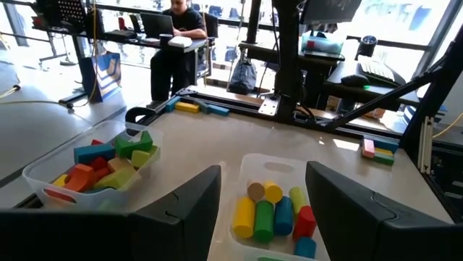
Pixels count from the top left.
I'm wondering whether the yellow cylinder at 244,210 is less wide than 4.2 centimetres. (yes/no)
Yes.
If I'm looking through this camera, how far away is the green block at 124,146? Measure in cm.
~41.5 centimetres.
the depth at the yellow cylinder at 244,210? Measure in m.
~0.378 metres.
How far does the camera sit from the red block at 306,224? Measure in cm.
~33.9 centimetres.
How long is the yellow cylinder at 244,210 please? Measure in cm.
~6.5 centimetres.
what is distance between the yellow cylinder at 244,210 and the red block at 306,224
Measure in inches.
~3.8 inches.
